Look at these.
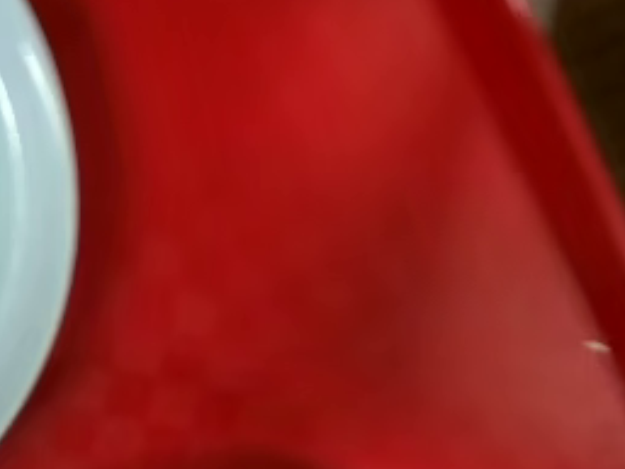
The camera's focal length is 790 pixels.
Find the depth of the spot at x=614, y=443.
9.8 inches
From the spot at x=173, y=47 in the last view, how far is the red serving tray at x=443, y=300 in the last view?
4.0 inches
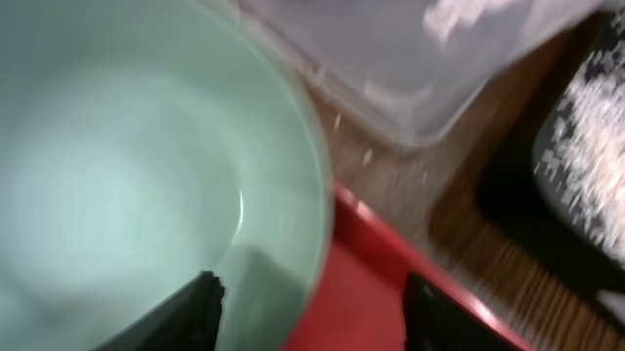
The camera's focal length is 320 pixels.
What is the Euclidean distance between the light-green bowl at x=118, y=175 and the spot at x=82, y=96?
1.3 inches
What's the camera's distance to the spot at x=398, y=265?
5.3 inches
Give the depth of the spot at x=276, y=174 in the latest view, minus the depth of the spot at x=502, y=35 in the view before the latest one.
-3.8 inches
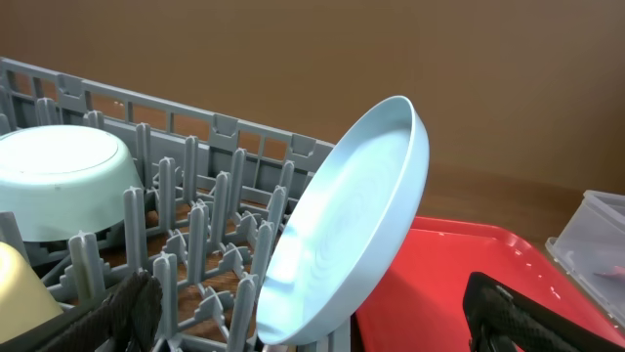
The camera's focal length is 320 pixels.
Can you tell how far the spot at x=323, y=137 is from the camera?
24.7 inches
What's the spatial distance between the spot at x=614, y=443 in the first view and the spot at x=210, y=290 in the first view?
5.4 inches
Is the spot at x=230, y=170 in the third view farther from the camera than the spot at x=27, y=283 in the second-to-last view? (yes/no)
yes
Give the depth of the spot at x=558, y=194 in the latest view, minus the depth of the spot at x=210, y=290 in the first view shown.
18.8 inches
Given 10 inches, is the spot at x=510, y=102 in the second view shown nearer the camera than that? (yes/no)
yes
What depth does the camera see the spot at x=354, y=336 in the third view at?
10.9 inches
